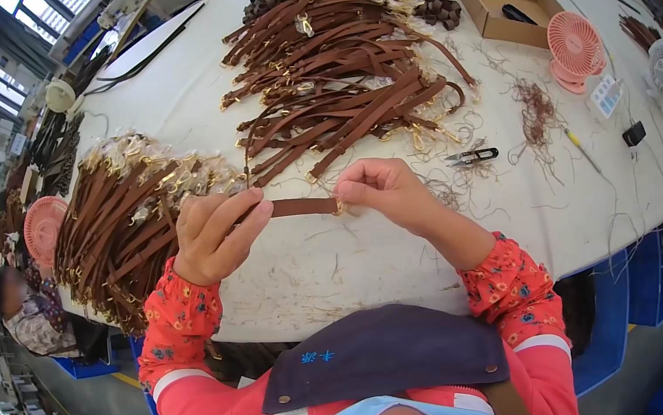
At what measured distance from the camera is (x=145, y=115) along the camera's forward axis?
650 millimetres

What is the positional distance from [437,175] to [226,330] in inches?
18.45

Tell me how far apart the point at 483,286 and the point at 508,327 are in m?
0.07

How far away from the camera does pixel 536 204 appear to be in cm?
36.3

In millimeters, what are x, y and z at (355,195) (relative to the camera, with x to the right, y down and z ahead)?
(27, -13, 294)

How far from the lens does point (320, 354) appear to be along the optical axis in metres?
0.27

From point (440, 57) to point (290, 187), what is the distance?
409 millimetres

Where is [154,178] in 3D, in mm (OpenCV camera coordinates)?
(-325, -52, 410)

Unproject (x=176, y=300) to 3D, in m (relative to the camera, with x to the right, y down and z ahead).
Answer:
(-0.170, 0.104, 0.246)

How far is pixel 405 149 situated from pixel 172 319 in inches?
17.18

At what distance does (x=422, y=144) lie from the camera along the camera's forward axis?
43.5 centimetres

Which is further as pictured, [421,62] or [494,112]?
[421,62]

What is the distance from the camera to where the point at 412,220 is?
0.28 meters

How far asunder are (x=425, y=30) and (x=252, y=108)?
429 mm

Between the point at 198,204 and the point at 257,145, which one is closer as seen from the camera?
the point at 198,204

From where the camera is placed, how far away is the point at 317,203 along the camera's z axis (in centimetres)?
28.2

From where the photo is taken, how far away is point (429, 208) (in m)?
0.27

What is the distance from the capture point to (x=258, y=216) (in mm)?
220

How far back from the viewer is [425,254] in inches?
15.60

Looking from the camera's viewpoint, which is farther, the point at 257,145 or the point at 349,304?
the point at 257,145

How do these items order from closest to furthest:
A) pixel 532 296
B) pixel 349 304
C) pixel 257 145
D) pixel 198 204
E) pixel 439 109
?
pixel 198 204, pixel 532 296, pixel 349 304, pixel 439 109, pixel 257 145

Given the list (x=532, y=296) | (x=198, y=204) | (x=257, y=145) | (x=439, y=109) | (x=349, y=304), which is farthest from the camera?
(x=257, y=145)

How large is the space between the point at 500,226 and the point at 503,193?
58 mm
